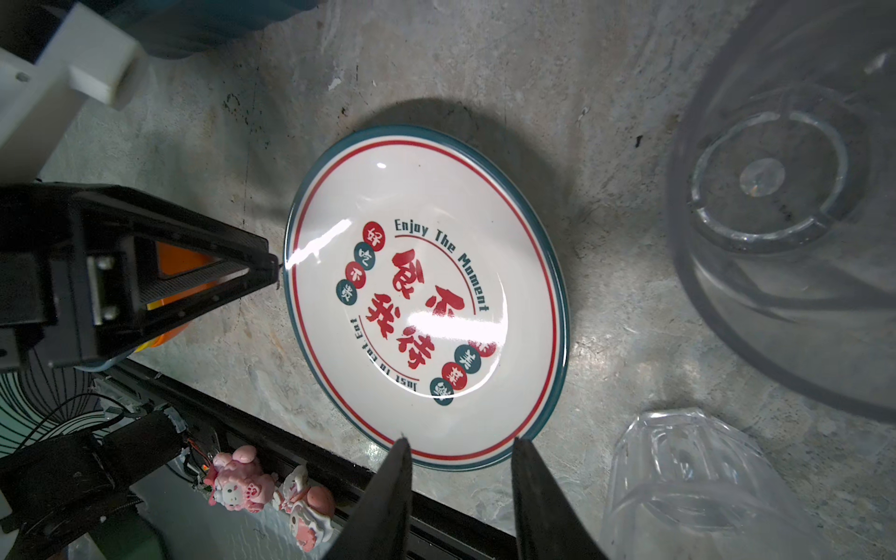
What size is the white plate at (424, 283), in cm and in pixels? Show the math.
Real size ≈ 19.4 cm
Edge pixels: (357, 133), (495, 462)
Apparent size = √((495 - 357)² + (462 - 133)²) = 357 px
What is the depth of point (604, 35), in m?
0.14
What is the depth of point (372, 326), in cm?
22.6
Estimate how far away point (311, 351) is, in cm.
23.7
